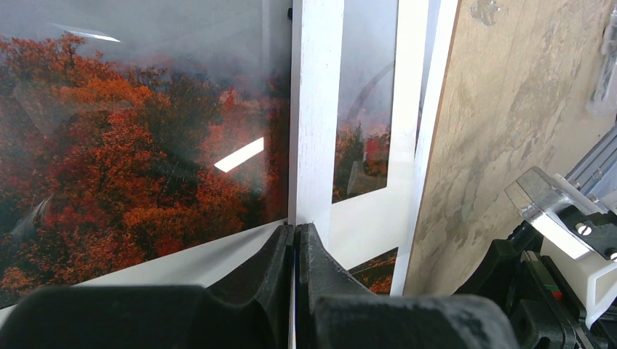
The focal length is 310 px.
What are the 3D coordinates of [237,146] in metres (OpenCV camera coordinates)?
(-0.033, -0.014, 0.138)

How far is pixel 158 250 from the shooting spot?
0.13 metres

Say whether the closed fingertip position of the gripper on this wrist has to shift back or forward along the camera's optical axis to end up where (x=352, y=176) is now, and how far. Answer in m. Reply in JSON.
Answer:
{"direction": "forward", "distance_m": 0.033}

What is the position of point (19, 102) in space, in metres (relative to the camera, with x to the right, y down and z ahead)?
(-0.090, -0.023, 0.095)

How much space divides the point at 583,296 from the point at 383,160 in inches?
4.92

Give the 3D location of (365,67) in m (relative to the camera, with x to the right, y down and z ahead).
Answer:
(0.028, -0.058, 0.165)

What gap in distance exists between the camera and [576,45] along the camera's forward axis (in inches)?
12.68

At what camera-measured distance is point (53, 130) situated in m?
0.10

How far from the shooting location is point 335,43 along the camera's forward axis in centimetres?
14.8

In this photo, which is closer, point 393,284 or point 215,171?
point 215,171

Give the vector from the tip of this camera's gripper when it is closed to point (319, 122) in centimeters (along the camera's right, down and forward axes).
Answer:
(1.1, -5.2, 0.6)

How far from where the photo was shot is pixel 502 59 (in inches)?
9.77

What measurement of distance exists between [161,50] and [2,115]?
51 millimetres

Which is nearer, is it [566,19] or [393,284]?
[393,284]

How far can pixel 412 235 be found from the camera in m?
0.24

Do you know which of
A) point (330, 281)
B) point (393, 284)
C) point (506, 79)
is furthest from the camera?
point (506, 79)

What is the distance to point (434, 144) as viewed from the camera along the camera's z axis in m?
0.23

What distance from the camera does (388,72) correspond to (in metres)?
0.18

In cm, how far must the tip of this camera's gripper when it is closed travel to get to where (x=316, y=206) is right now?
2.4

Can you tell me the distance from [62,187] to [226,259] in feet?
0.24

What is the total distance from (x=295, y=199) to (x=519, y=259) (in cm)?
16.6

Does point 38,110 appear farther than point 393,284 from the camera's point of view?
No

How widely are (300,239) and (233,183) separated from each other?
0.135 feet

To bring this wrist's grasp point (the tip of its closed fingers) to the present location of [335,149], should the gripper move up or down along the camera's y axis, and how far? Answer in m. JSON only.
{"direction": "up", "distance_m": 0.040}

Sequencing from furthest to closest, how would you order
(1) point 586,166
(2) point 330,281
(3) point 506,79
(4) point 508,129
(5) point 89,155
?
(1) point 586,166, (4) point 508,129, (3) point 506,79, (5) point 89,155, (2) point 330,281

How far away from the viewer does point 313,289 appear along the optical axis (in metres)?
0.08
